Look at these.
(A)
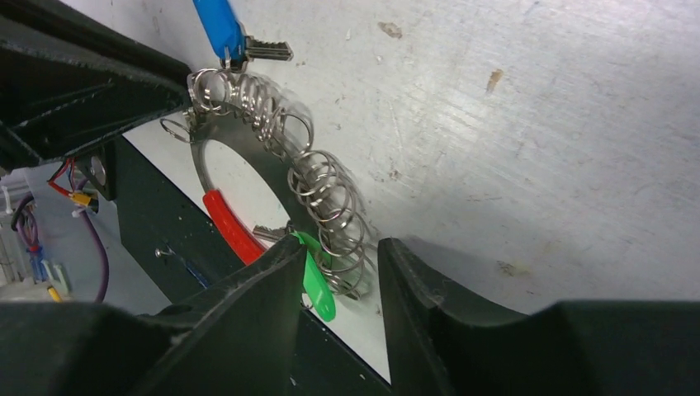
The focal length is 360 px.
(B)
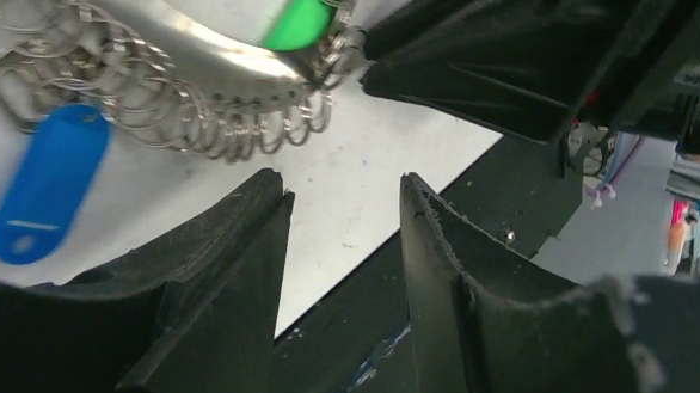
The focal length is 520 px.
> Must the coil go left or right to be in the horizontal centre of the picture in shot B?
Right
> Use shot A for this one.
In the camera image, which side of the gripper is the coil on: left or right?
Left
